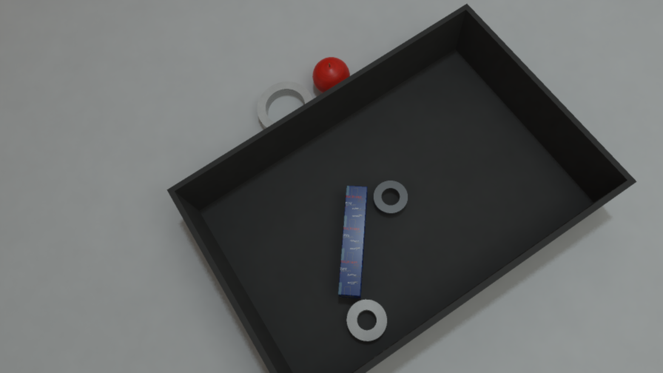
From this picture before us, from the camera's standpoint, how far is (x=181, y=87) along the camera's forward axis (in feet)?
3.206

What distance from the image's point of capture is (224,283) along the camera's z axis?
722 mm

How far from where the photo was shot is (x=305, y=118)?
32.63 inches

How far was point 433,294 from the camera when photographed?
806 mm

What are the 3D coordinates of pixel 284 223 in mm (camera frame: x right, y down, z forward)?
(-84, 67, 865)

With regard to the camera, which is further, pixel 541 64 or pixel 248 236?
pixel 541 64

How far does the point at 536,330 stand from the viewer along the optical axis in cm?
77.7

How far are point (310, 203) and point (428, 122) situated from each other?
268 millimetres

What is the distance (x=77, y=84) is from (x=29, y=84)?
0.348 ft

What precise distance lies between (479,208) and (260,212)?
0.387 meters

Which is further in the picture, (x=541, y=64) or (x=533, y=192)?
(x=541, y=64)

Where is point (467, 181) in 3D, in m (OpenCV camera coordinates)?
(0.242, -0.009, 0.862)

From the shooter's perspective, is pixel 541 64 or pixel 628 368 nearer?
pixel 628 368

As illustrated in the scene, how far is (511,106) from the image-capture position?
2.917 ft

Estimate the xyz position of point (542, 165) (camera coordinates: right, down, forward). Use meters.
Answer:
(0.374, -0.037, 0.860)

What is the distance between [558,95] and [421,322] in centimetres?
49.3

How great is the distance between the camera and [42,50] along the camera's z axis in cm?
103.5

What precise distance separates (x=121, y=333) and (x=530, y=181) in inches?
29.82

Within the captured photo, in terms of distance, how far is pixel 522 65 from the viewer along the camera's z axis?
0.796 m

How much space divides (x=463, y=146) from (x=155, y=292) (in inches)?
23.95

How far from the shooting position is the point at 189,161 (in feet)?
3.030
